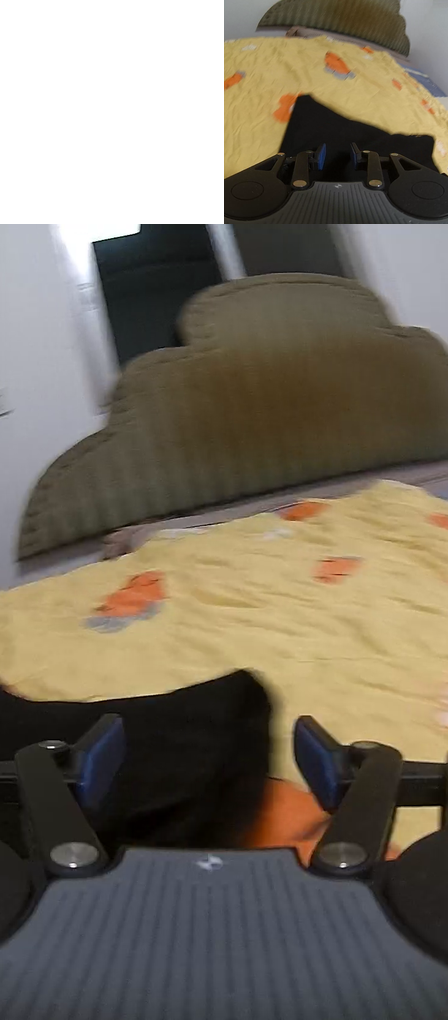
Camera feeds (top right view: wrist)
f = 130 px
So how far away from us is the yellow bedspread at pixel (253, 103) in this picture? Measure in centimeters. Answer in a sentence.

In camera coordinates, the yellow bedspread at pixel (253, 103) has a depth of 21.6 centimeters.

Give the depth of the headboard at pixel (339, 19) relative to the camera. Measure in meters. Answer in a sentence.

In camera coordinates, the headboard at pixel (339, 19) has a depth of 1.070 meters.

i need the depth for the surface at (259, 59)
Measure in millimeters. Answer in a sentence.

Measured from the camera, the surface at (259, 59) is 327 millimeters away.

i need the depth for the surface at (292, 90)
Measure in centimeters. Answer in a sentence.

The surface at (292, 90) appears at a camera distance of 27.5 centimeters.

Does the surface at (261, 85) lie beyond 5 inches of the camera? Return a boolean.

True

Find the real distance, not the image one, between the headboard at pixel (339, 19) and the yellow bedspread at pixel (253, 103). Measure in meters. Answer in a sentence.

The real-world distance between the headboard at pixel (339, 19) and the yellow bedspread at pixel (253, 103) is approximately 1.279 meters.

